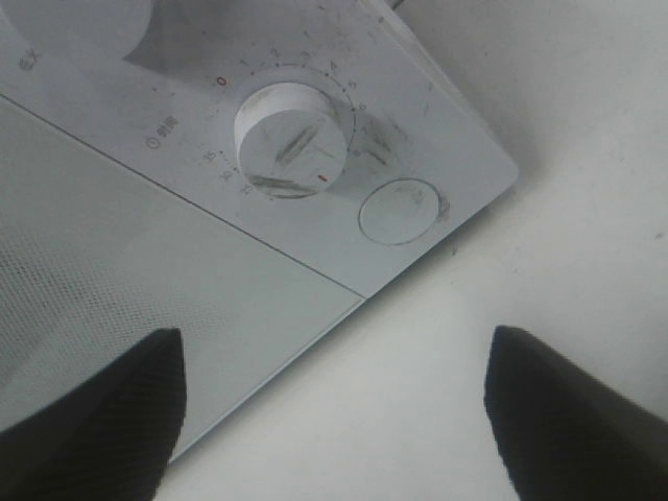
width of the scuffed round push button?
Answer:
3.4 cm or so.
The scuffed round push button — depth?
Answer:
I'd estimate 21.7 cm.
